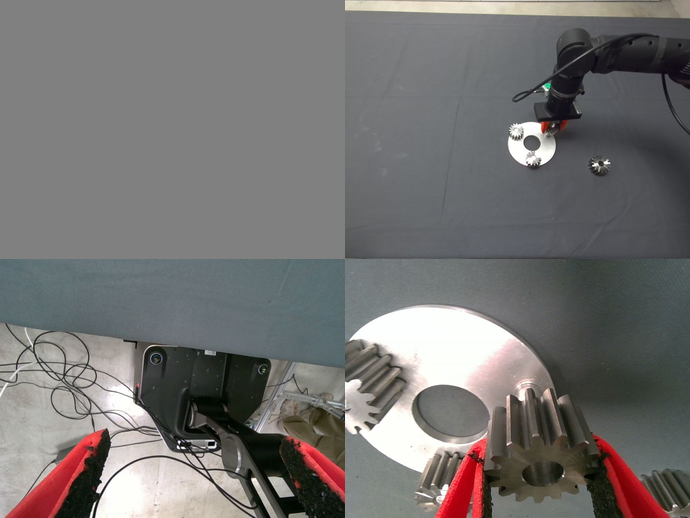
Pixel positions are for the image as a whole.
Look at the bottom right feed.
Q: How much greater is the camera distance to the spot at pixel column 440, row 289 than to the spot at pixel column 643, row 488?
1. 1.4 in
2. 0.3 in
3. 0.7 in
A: 1.
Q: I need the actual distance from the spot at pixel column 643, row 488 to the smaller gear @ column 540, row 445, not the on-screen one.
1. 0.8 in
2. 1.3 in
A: 2.
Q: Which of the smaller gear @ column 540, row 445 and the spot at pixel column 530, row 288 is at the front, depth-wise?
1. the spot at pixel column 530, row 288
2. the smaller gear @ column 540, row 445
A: 2.
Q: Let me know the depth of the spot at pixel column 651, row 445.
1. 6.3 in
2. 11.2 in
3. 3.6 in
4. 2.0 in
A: 1.
